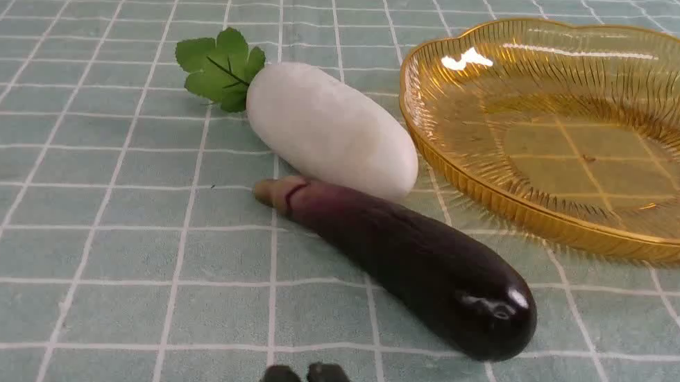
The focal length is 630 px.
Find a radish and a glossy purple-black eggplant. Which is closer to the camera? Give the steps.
Radish: at (320, 124), depth ≈ 32.9 cm
Glossy purple-black eggplant: at (463, 290), depth ≈ 25.6 cm
Comparison: 25.6 < 32.9
Closer to the camera: glossy purple-black eggplant
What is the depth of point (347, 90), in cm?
34.0
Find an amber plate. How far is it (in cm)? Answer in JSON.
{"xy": [567, 117], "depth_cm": 41.9}
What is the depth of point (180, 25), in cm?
51.9
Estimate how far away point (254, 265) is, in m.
0.31
